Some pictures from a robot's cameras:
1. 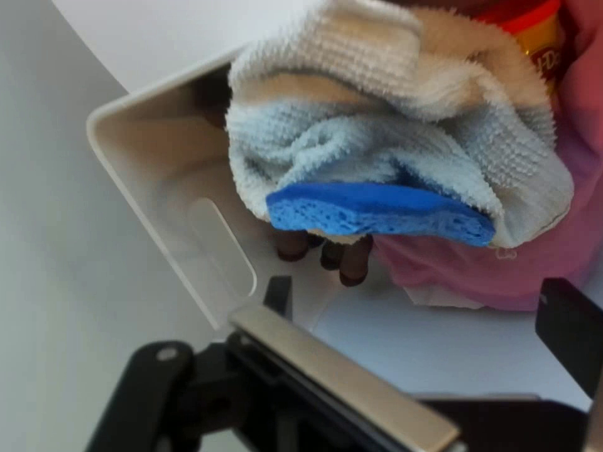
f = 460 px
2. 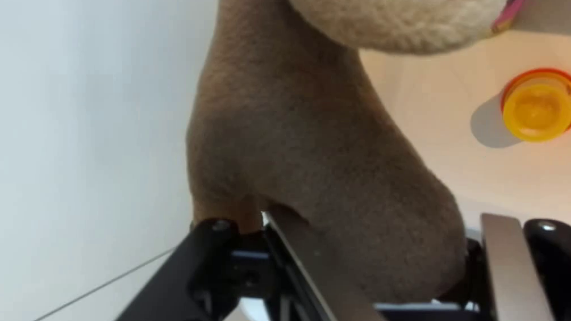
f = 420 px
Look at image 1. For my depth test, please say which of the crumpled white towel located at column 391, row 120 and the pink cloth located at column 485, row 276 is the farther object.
The pink cloth.
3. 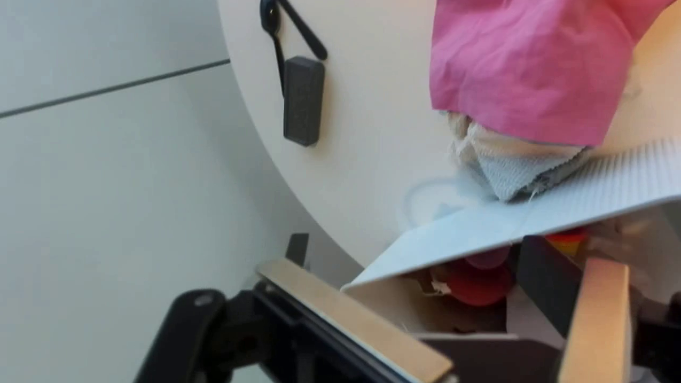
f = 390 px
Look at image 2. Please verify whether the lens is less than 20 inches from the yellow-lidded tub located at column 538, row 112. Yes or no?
Yes.
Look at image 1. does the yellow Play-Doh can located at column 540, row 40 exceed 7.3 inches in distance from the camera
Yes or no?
Yes.
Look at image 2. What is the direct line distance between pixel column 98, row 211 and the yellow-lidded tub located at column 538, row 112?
21.3 inches.
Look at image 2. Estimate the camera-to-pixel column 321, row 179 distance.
4.4 inches.
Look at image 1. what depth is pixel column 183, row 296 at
31.1 inches.
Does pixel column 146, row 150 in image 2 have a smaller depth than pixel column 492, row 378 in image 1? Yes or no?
No.
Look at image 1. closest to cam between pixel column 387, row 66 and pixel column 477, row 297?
Pixel column 387, row 66.
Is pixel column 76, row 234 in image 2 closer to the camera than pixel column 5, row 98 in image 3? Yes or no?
Yes.
